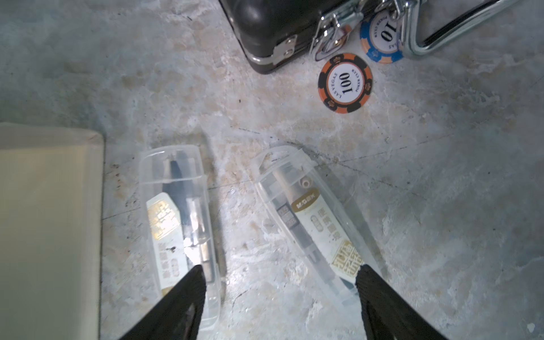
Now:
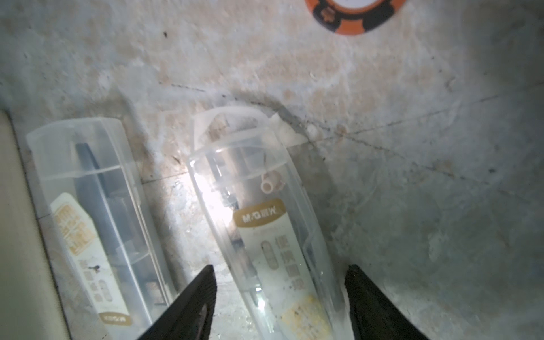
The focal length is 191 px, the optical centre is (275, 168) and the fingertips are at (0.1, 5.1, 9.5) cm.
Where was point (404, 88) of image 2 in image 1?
[366, 140]
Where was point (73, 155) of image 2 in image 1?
[167, 168]
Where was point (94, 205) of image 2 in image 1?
[180, 202]
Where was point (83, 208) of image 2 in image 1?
[174, 204]
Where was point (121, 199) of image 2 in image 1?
[198, 198]
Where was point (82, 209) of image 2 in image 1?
[174, 204]
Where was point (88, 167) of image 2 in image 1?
[178, 176]
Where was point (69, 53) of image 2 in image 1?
[169, 103]
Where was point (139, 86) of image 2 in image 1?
[216, 127]
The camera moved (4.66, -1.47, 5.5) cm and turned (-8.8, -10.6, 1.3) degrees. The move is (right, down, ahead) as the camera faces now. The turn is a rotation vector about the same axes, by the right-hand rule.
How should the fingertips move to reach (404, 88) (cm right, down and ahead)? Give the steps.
Match in image 1: (366, 140)
Lens distortion: small
Without the rotation = (366, 140) rotated by (8.8, 10.6, -1.3) degrees = (418, 101)
Shift in x = 418 - 404 = 14 px
Pixels from centre = 418 - 275 = 143 px
Depth = (focal length * move right - pixels from centre * move ahead) / shift = (191 * 4.66 - 143 * 5.5) / 14 = (890.06 - 786.5) / 14 = 103.56 / 14 = 7.4 cm
Right of the camera ~ 5.0 cm
Down from the camera ~ -2.9 cm
From the fingertips = (right, down, depth) - fingertips = (5.0, -2.9, 7.4) - (0.1, 5.1, 9.5) = (4.9, -8.0, -2.1) cm
If I closed now, would that point be between the fingertips? no
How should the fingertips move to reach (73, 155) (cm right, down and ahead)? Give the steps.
Match in image 1: (167, 168)
Lens distortion: small
Without the rotation = (167, 168) rotated by (8.8, 10.6, -1.3) degrees = (209, 141)
Shift in x = 209 - 73 = 136 px
Pixels from centre = 209 - 275 = -66 px
Depth = (focal length * move right - pixels from centre * move ahead) / shift = (191 * 4.66 - (-66) * 5.5) / 136 = (890.06 - (-363)) / 136 = 1253.06 / 136 = 9.2 cm
Right of the camera = (x - centre x) * depth / focal length = (73 - 275) * 9.2 / 191 = -9.7 cm
Down from the camera = (y - centre y) * depth / focal length = (155 - 168) * 9.2 / 191 = -0.6 cm
From the fingertips = (right, down, depth) - fingertips = (-9.7, -0.6, 9.2) - (0.1, 5.1, 9.5) = (-9.8, -5.7, -0.3) cm
If I closed now, would that point be between the fingertips? no
